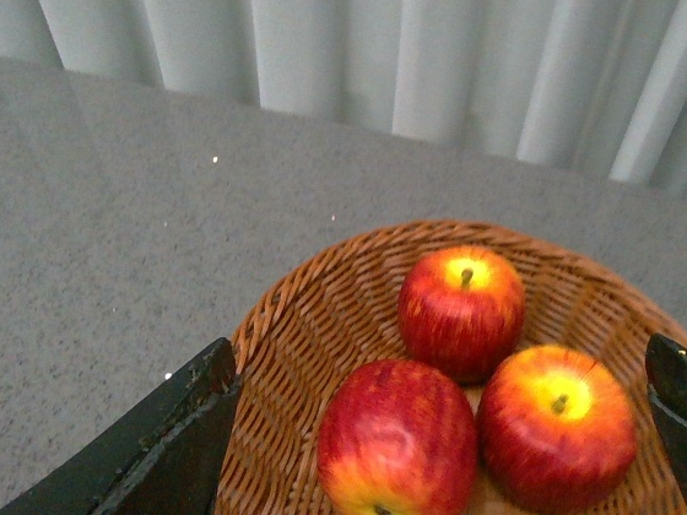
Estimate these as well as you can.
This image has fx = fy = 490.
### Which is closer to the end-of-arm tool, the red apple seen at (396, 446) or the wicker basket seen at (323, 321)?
the red apple

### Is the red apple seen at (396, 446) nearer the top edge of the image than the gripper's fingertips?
no

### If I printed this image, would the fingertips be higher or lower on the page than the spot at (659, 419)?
higher

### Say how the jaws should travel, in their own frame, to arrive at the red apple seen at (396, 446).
left: 0.5 cm, down: 8.8 cm, forward: 4.1 cm

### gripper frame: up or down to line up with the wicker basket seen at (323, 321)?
down

